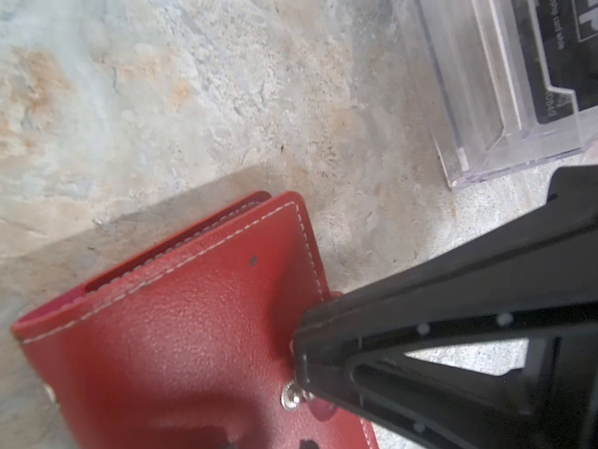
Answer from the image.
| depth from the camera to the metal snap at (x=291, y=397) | 112 mm |
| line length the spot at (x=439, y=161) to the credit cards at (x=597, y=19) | 76 mm |
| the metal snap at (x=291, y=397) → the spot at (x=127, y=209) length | 72 mm |
